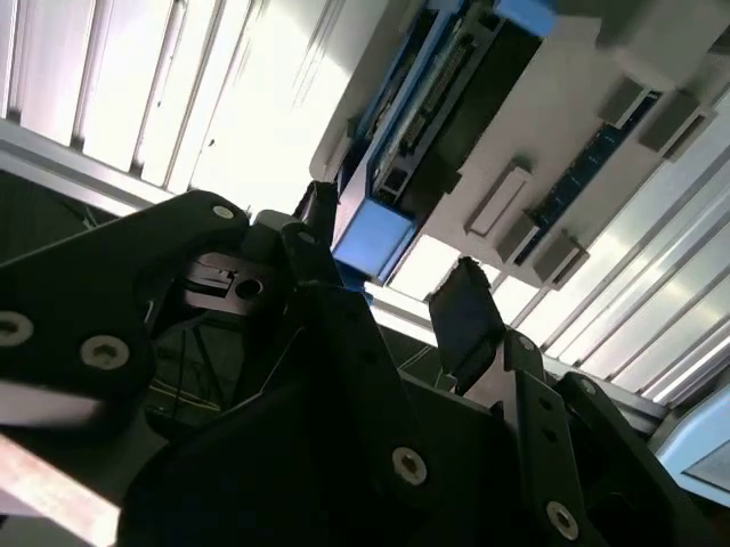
In this image, the depth of the spot at pixel (66, 164) is roughly 30.9 cm.
The straight-line distance between the spot at pixel (641, 486) and the spot at pixel (178, 131) is 30.7 cm.
Seen from the camera, the spot at pixel (505, 149) lies at a depth of 29.8 cm.
From the look of it, the spot at pixel (178, 131) is 29.9 cm from the camera.
Relative to the camera, the spot at pixel (574, 358) sits at a depth of 40.8 cm.
Of the spot at pixel (17, 275) and the spot at pixel (273, 264), the one nearer the lens is the spot at pixel (17, 275).
The z-distance from the camera to the spot at pixel (641, 486) is 9.0 cm.
distance from the spot at pixel (17, 275) to the spot at pixel (574, 358) is roughly 42.7 cm
